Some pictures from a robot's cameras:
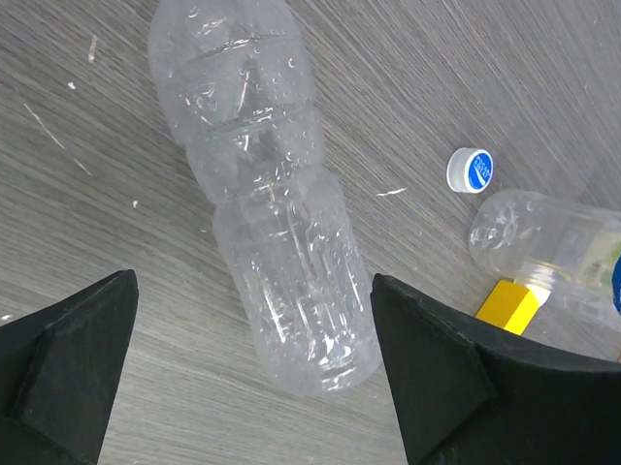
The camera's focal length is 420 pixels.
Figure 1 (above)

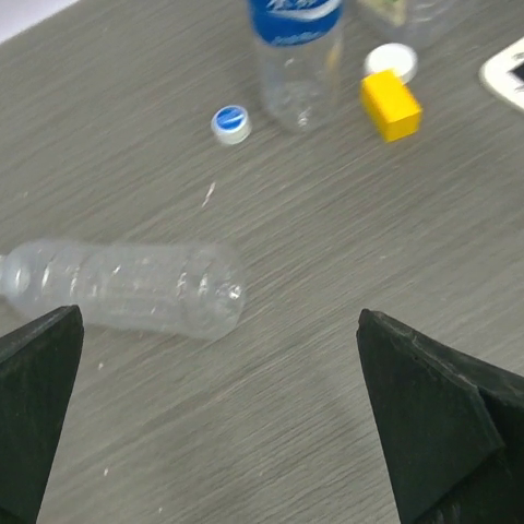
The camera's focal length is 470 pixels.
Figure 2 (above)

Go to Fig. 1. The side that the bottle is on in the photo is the right.
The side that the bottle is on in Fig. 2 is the left.
